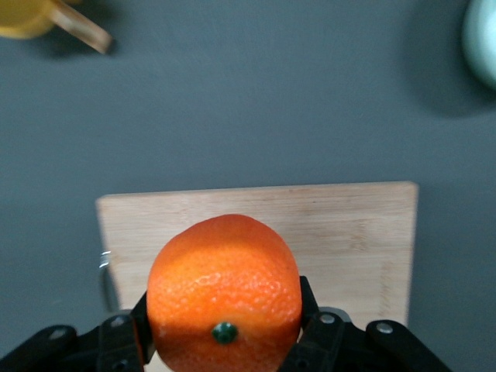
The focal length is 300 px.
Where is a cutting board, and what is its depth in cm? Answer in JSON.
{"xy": [349, 234], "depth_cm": 31.8}
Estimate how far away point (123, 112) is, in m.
0.31
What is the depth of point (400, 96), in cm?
29.8
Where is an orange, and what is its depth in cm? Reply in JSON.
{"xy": [225, 294], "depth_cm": 10.6}
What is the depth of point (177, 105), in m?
0.30
